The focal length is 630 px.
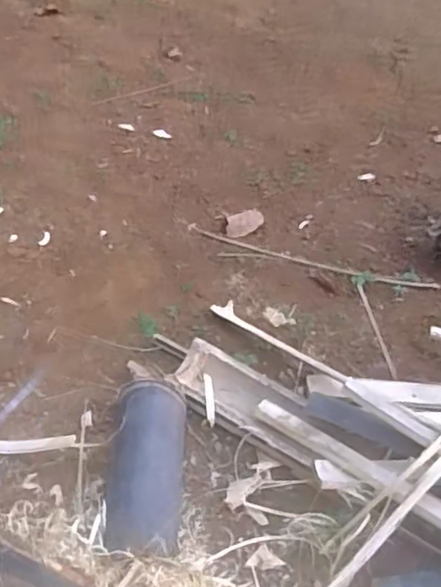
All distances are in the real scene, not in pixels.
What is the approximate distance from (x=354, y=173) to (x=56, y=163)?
625 millimetres

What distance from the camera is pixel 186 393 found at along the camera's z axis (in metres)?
0.87

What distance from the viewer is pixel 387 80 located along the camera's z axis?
70.29 inches

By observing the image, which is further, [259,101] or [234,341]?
[259,101]

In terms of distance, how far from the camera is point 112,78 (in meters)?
1.56

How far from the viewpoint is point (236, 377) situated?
35.41 inches

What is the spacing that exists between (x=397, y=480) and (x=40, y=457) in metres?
0.44

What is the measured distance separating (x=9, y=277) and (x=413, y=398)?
654 millimetres

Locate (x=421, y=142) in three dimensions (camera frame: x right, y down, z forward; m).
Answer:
(0.453, -0.336, 1.527)

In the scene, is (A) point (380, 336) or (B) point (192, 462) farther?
(A) point (380, 336)

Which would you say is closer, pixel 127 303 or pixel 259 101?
pixel 127 303

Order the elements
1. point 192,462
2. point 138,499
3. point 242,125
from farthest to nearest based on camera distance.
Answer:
point 242,125, point 192,462, point 138,499

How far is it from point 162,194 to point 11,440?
0.63 m

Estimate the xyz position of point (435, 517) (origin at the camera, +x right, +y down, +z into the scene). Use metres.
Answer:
(0.249, 0.264, 0.738)

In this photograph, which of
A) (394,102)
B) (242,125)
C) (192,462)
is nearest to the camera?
(192,462)

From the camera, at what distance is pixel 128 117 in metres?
1.46

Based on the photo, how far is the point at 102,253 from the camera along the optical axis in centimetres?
110.5

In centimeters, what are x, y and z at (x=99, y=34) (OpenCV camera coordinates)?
(-31.5, -65.9, 168.0)

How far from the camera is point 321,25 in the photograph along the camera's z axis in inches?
77.60

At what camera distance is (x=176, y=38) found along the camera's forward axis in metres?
1.76

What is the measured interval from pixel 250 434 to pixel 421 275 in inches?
20.89

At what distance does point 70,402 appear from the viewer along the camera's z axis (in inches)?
32.96

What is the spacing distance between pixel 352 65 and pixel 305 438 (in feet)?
4.25
